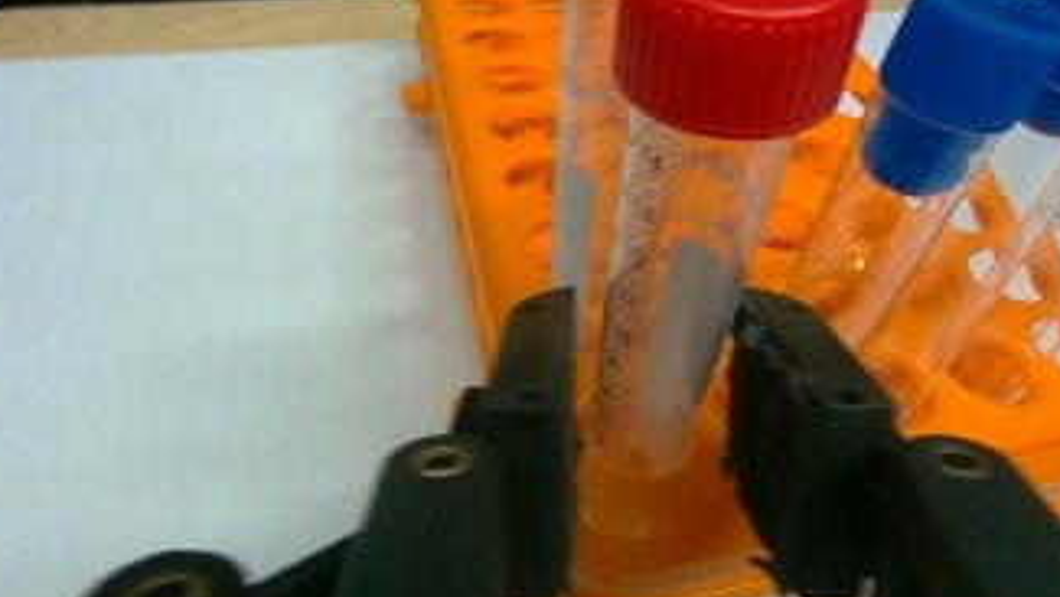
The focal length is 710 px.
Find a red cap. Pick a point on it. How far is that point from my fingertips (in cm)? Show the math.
Where the fingertips would meet: pixel (650, 374), depth ≈ 11.4 cm
Red cap: pixel (742, 4), depth ≈ 5.1 cm
Ahead = object depth - fingertip depth = 5.1 - 11.4 = -6.3 cm
Right of the fingertips ≈ 0.1 cm
Down from the fingertips ≈ -3.1 cm
Straight-line distance = √(ahead² + right² + down²) = √((-6.3)² + 0.1² + (-3.1)²) = 7.0 cm
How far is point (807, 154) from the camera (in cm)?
17.4
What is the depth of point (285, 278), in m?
0.20
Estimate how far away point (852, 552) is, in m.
0.08
